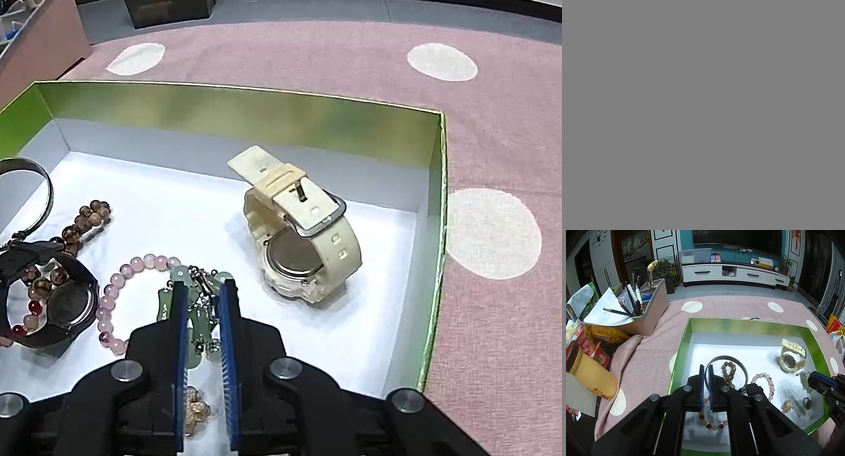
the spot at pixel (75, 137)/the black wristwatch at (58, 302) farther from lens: The spot at pixel (75, 137)
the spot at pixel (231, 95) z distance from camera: 20.1 centimeters
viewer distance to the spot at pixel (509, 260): 20.5 centimeters
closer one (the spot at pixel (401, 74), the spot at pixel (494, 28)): The spot at pixel (401, 74)
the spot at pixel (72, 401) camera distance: 6.4 centimeters
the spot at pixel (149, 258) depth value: 21.5 centimeters
